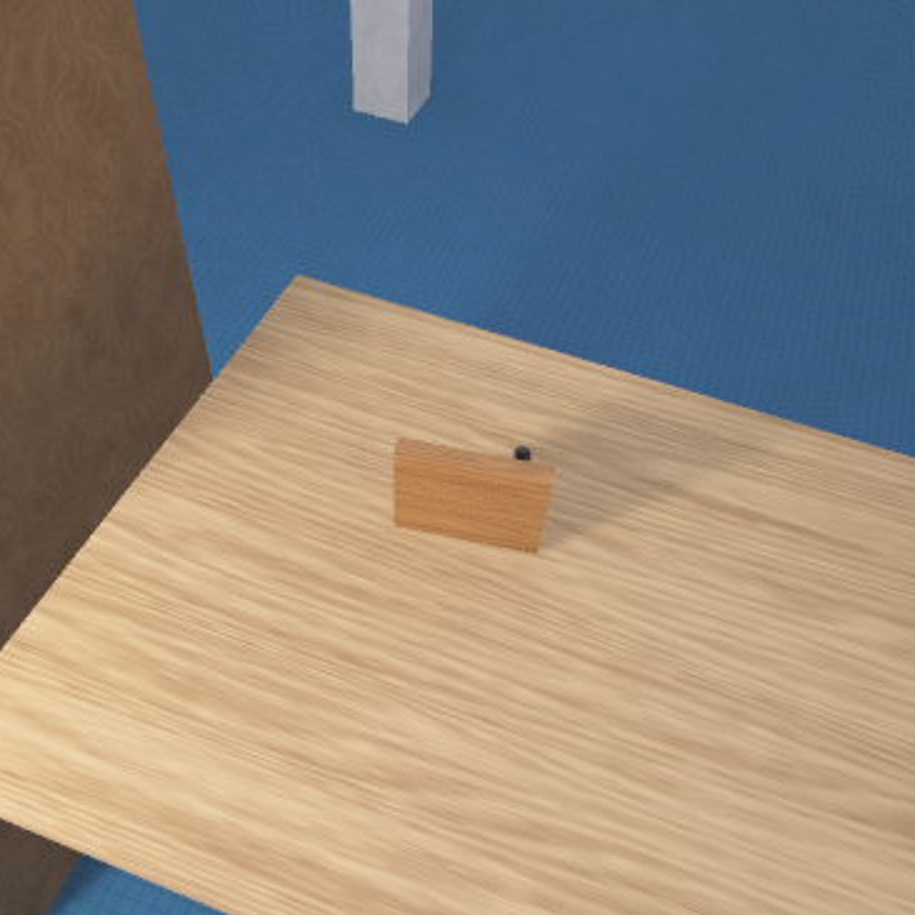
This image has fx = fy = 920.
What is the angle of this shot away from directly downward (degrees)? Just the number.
40
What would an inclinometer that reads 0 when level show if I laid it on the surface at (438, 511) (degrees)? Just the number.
90
